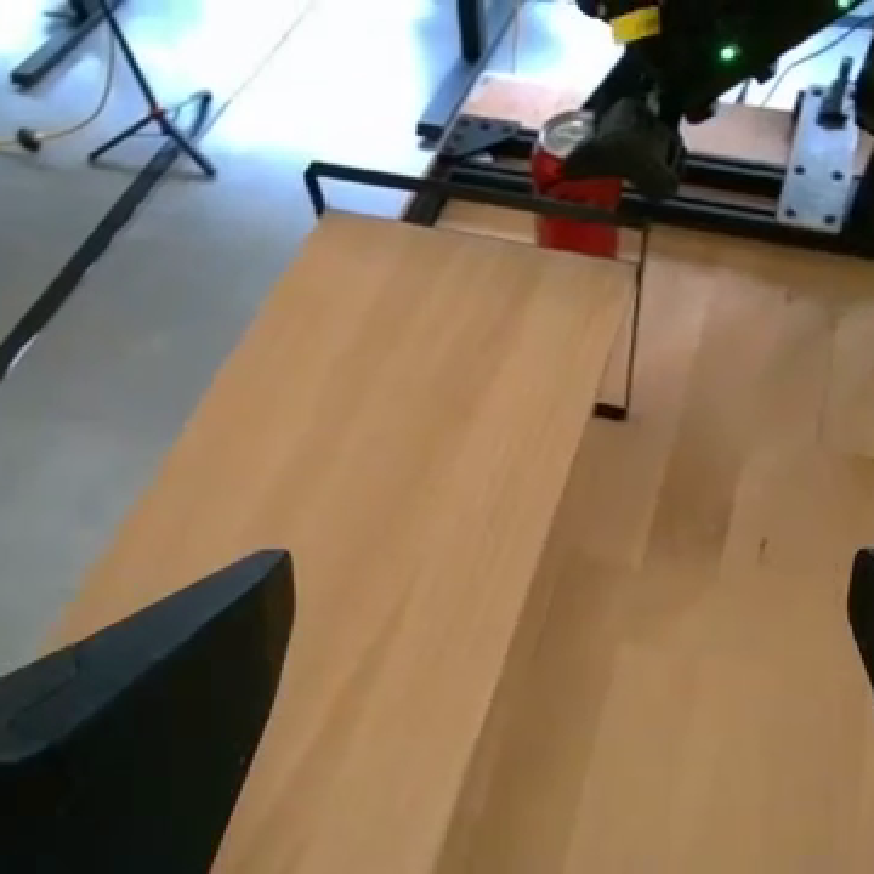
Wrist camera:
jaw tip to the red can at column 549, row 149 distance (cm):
42
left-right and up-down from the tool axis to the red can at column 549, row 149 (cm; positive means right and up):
[2, 6]
